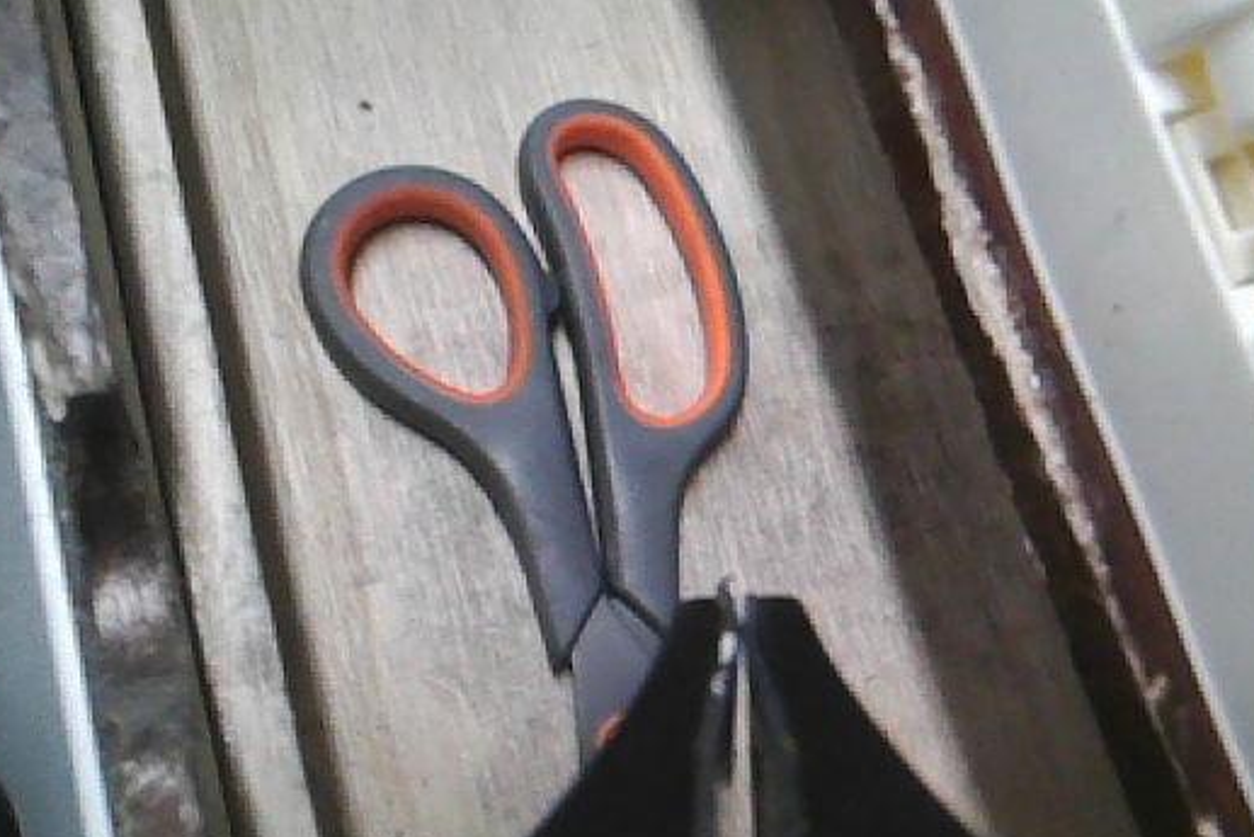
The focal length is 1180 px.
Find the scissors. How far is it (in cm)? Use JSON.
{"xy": [602, 573], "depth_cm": 20.5}
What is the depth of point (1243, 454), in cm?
13.9
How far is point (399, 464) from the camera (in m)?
0.205
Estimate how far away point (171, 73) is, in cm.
21.4
